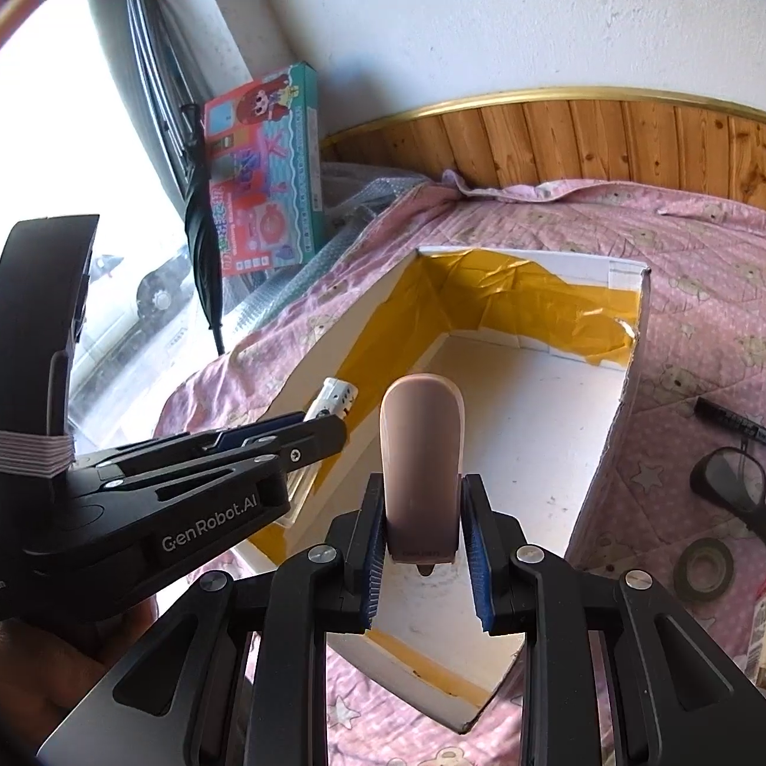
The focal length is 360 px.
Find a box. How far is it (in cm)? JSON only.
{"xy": [263, 126], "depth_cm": 58.1}
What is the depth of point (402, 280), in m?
0.338
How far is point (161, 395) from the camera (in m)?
0.573
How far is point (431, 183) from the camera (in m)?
0.644
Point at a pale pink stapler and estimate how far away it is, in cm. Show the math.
Location: (423, 408)
Opposite edges: (383, 474), (461, 474)
Size in the image = 461 - 383 = 78 px
Actual size ≈ 2.1 cm
Depth = focal length · actual size / size in the image = 360 · 2.1 / 78 = 9.7 cm
